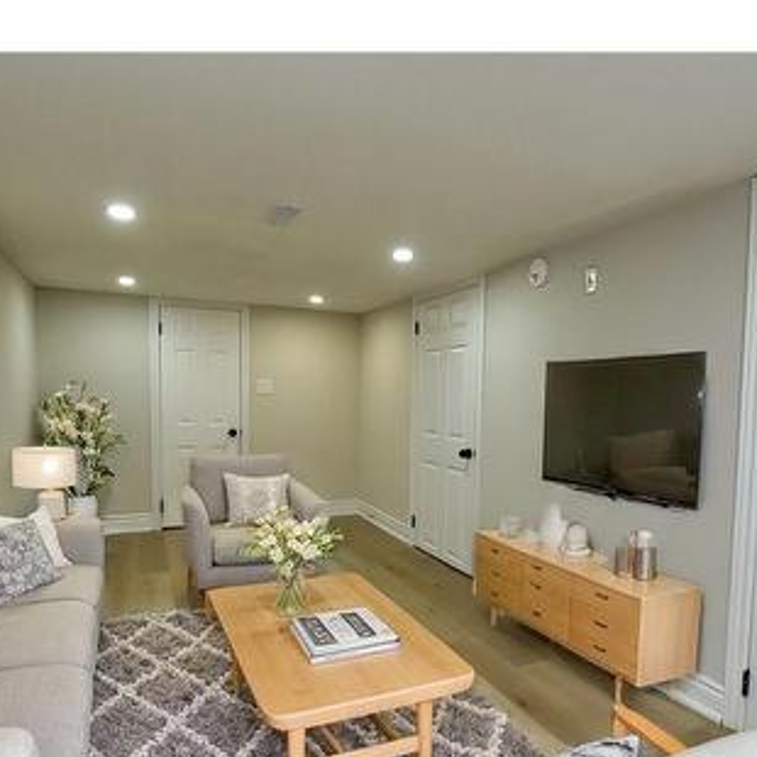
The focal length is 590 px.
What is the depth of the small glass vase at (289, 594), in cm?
240.6
